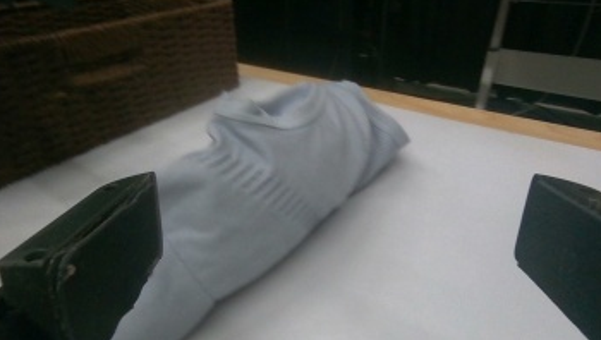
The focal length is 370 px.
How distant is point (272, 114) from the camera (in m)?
0.25

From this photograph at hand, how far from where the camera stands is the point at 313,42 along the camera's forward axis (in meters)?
1.75

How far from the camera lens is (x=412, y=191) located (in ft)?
1.04

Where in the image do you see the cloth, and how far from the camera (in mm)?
[270,194], 200 mm

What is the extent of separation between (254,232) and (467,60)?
2101 mm

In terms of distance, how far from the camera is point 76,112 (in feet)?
1.22

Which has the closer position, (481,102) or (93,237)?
(93,237)

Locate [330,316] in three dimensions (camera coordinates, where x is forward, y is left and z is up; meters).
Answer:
(0.218, -0.018, -0.085)

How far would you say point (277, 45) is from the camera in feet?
6.04

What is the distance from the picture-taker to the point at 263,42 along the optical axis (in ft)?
6.12

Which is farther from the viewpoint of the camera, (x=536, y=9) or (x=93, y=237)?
(x=536, y=9)

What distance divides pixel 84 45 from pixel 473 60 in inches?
79.40

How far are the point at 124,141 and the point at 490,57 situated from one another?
154.4 cm

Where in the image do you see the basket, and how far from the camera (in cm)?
(66, 74), 35.4 cm

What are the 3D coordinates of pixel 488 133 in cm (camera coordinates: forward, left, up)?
(40.5, -20.5, 4.0)

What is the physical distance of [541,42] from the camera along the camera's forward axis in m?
1.62

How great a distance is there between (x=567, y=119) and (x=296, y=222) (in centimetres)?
204.9

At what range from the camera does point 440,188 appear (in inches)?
12.64

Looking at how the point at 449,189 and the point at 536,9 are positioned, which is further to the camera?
the point at 536,9
